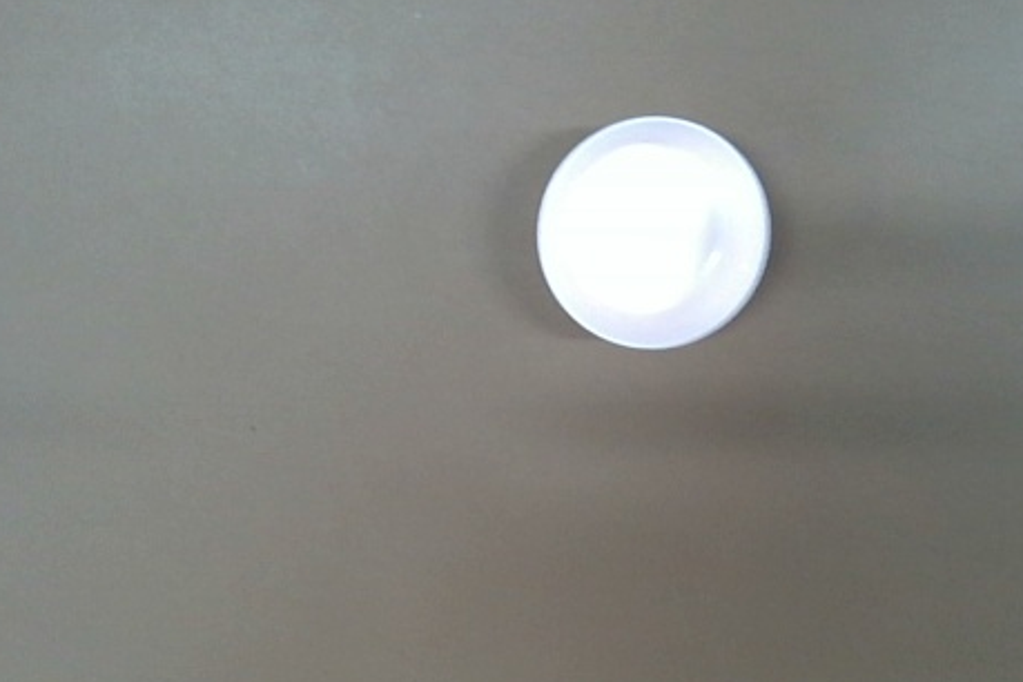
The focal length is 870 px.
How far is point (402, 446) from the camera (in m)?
0.53
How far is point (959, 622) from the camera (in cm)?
56.5
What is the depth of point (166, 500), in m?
0.54
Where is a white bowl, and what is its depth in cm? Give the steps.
Location: (656, 228)
Endpoints: (571, 315), (737, 149)
Size in pixels = √((737 − 571)² + (315 − 149)²) = 235 px
Real size ≈ 12.5 cm
Distance = focal length × real size ÷ size in pixels = 870 × 12.5 ÷ 235 = 46.3 cm
